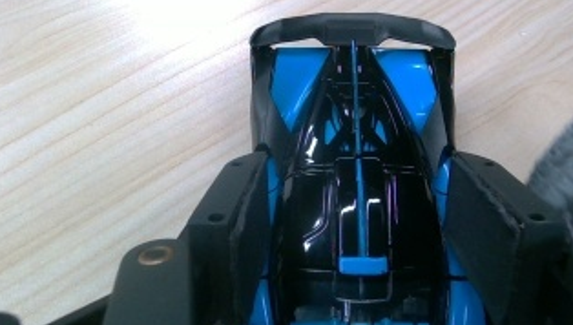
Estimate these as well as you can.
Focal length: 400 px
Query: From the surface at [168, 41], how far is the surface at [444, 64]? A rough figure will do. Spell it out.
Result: Twelve centimetres.
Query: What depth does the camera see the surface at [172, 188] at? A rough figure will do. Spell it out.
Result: Fourteen centimetres.
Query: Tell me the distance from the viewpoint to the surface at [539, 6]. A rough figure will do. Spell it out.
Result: Eighteen centimetres.
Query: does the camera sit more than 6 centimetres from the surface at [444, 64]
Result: Yes.
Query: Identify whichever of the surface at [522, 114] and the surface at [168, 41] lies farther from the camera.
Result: The surface at [168, 41].
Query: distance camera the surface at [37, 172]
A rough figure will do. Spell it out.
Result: Fifteen centimetres.
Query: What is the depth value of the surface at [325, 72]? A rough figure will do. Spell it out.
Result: Eleven centimetres.
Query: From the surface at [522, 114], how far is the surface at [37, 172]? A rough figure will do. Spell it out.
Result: Nineteen centimetres.
